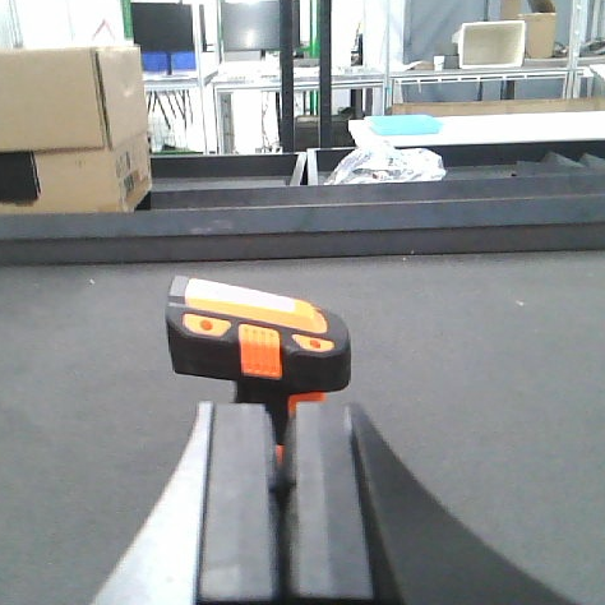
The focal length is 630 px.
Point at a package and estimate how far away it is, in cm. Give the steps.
Pixel: (17, 132)
Edge pixels: (5, 52), (11, 212)
Apparent span = √((11 - 5)² + (212 - 52)²) = 160 px
Physical span ≈ 23.0 cm
Depth = focal length · physical span / apparent span = 630 · 23.0 / 160 = 90.6 cm
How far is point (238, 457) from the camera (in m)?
0.098
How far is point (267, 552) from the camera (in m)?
0.102
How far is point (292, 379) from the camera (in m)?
0.334
